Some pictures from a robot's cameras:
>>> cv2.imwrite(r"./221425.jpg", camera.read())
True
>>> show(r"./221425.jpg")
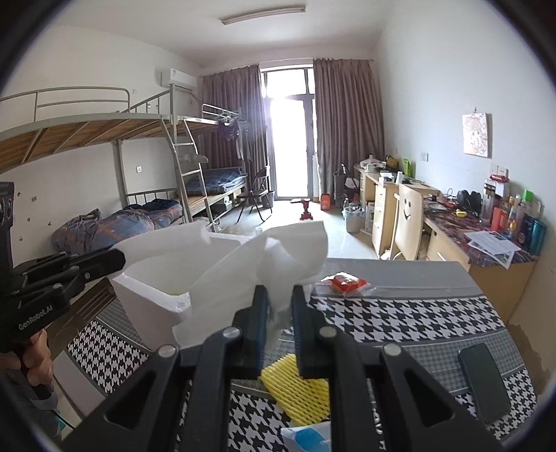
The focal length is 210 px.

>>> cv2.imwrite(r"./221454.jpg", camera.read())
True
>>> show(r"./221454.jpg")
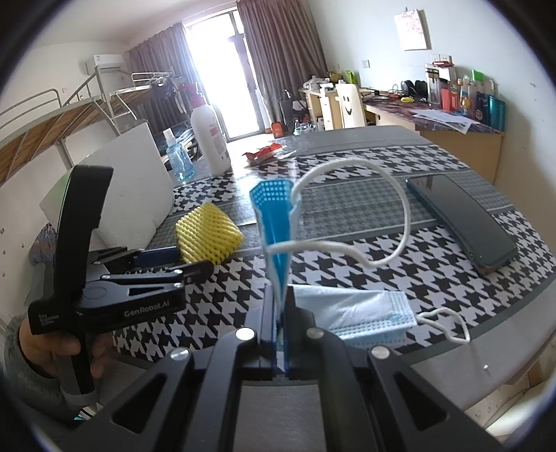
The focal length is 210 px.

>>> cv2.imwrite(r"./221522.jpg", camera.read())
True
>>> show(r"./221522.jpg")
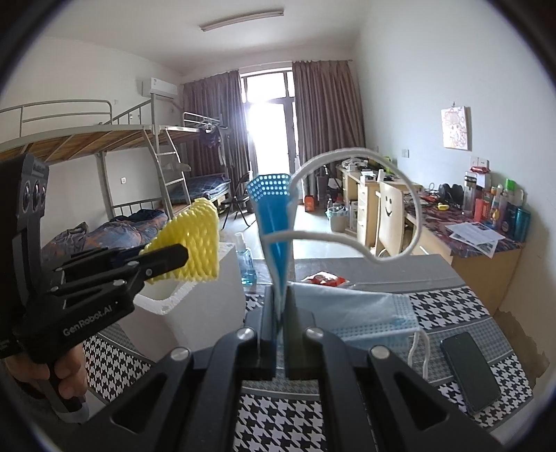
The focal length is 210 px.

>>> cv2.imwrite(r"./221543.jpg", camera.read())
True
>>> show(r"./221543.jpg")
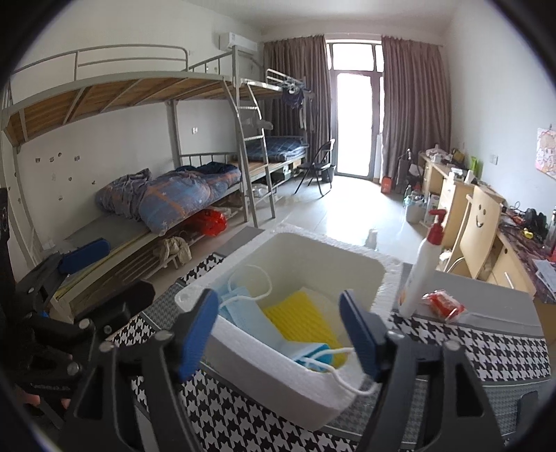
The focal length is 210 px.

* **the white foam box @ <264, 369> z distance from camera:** 12.0 cm
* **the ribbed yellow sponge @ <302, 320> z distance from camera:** 23.5 cm
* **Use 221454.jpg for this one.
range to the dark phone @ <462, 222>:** 15.7 cm
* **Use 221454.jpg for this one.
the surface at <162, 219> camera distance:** 31.1 cm
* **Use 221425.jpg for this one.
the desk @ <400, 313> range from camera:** 34.8 cm
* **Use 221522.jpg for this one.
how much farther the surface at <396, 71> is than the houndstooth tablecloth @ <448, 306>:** 113.8 cm
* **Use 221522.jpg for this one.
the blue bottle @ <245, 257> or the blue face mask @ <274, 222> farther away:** the blue bottle
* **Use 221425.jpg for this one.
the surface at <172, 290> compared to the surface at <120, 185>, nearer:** the surface at <172, 290>
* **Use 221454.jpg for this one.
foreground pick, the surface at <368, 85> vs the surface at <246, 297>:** the surface at <246, 297>
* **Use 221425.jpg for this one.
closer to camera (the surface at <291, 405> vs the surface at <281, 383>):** the surface at <291, 405>
